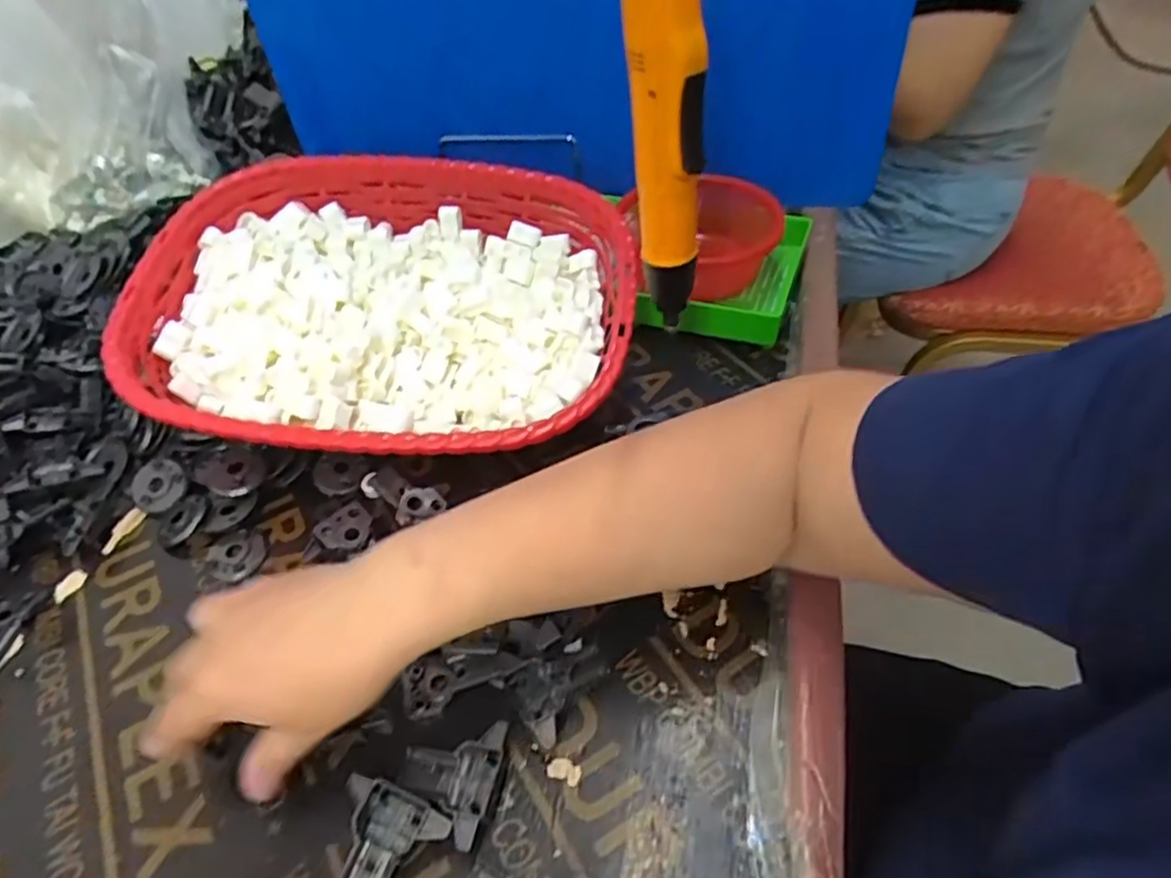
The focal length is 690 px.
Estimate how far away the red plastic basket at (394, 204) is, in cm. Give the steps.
Edges: (107, 318), (634, 318)
Actual span ~ 38.9 cm
Span in the image = 634 - 107 = 527 px
Depth = focal length * actual span / span in the image = 690 * 38.9 / 527 = 50.9 cm
